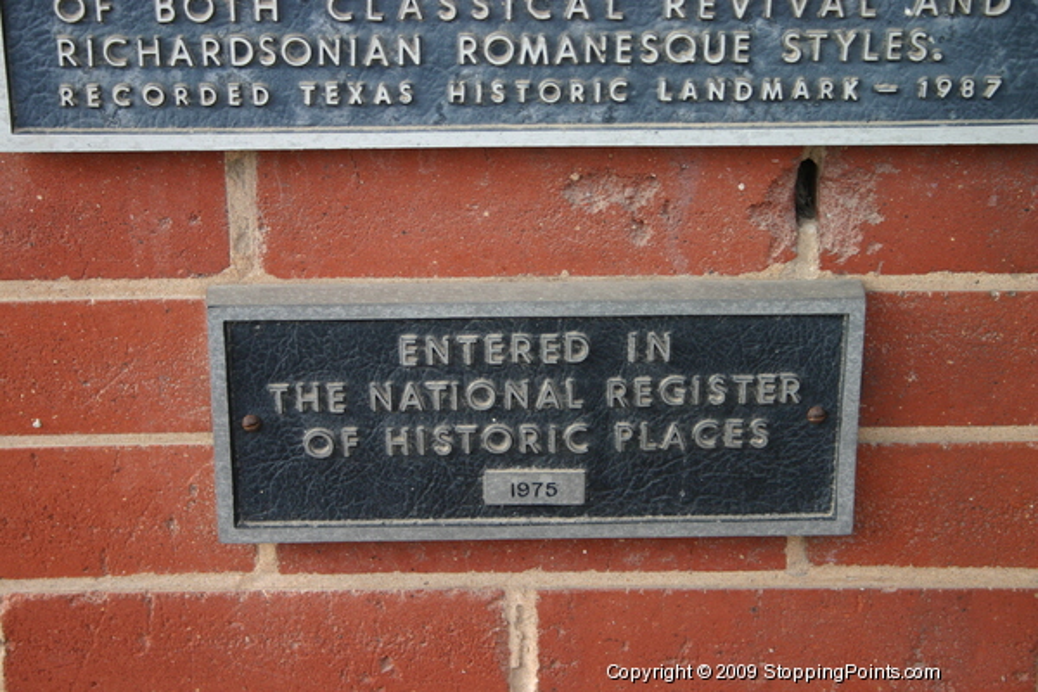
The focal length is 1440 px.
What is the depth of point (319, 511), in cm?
56.4
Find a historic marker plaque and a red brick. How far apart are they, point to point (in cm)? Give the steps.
Historic marker plaque: pixel (537, 407), depth ≈ 55.9 cm
Red brick: pixel (525, 211), depth ≈ 55.6 cm
Difference in the image plane ≈ 7.6 cm
Depth difference = 55.9 − 55.6 = 0.3 cm
Total distance = √(difference in the image plane² + depth difference²) = √(7.6² + 0.3²) = 7.6 cm
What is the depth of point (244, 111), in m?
0.53
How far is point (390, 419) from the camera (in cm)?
55.9
